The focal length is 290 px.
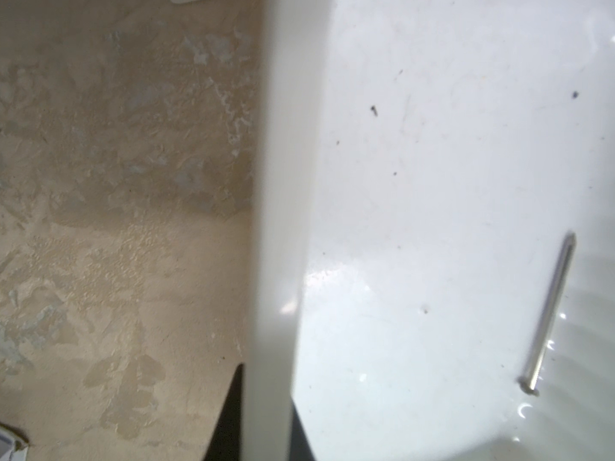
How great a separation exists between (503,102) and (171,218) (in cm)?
14.3

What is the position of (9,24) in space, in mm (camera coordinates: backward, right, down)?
(-102, -128, -83)

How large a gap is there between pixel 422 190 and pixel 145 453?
205mm

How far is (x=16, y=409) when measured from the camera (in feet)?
0.494

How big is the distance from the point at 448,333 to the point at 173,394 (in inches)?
5.71

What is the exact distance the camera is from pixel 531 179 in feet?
0.414

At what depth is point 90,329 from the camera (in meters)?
0.142

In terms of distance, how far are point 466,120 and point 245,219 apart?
0.097m

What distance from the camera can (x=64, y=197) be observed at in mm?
123

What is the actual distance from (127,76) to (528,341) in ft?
0.697

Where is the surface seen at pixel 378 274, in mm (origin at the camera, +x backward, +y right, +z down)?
(-127, 28, 17)

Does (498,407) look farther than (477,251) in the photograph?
Yes

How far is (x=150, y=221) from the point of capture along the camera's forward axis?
131 mm

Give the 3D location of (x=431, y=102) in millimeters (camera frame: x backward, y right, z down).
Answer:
(-110, 44, -44)

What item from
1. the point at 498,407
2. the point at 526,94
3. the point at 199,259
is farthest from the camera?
the point at 498,407

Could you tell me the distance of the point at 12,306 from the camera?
134mm

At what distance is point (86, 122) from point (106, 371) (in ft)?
0.411

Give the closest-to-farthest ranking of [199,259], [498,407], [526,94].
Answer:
[526,94], [199,259], [498,407]

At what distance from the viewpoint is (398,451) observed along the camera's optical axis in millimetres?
158

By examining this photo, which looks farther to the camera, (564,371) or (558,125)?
(564,371)

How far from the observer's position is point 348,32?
0.099 m

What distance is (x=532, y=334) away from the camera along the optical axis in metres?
0.150
